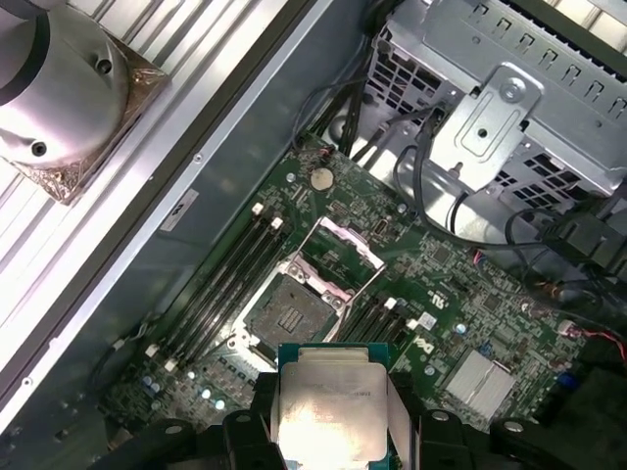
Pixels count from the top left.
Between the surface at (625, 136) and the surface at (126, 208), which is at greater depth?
surface at (625, 136)
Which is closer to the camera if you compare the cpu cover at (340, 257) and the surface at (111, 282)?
surface at (111, 282)
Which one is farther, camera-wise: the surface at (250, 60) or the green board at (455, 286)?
green board at (455, 286)
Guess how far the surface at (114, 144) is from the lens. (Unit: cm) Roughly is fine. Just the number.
37
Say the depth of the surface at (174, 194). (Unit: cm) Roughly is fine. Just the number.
19
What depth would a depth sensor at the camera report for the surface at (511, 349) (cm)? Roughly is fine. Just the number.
33
